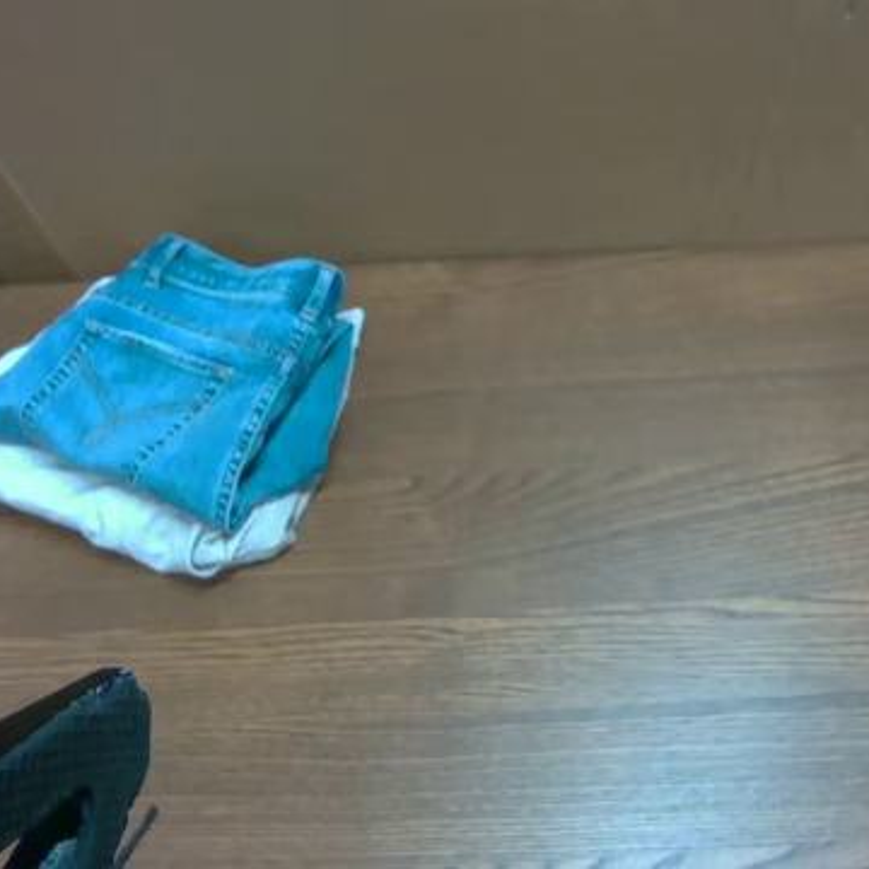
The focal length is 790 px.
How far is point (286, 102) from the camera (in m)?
0.638
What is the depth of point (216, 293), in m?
0.654
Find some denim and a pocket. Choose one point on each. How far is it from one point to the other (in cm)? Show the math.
Denim: pixel (175, 387), depth ≈ 60.5 cm
Pocket: pixel (126, 389), depth ≈ 60.5 cm
Difference in the image plane ≈ 3.8 cm
Depth difference = 60.5 - 60.5 = 0.0 cm
Distance = √(difference in the image plane² + depth difference²) = √(3.8² + 0.0²) = 3.8 cm
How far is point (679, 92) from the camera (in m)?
0.643
